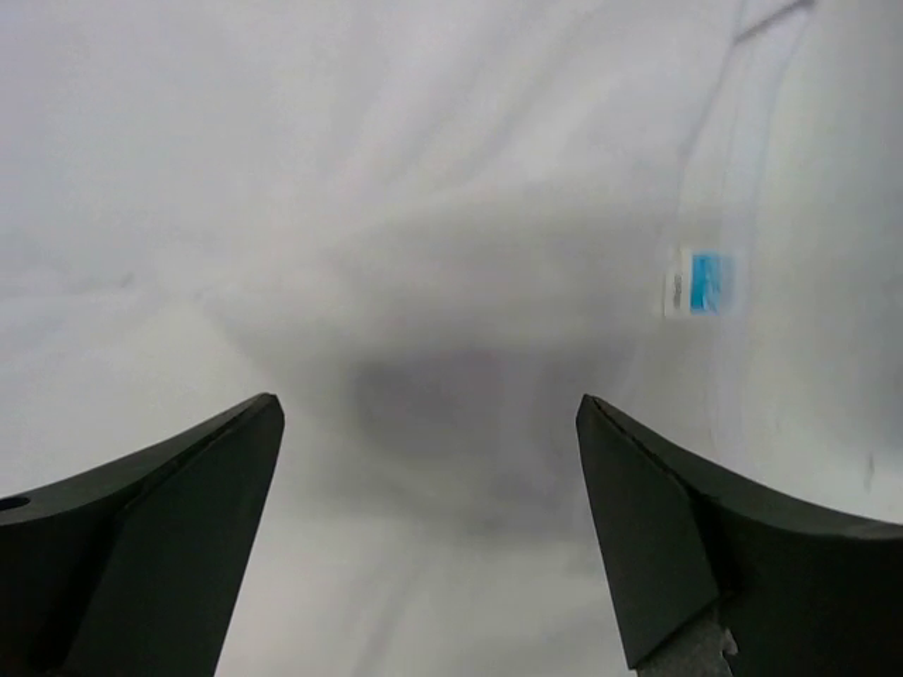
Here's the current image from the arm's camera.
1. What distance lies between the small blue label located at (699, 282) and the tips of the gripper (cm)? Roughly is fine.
~12 cm.
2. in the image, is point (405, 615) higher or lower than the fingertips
Lower.
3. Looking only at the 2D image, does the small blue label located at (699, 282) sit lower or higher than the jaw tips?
Higher.
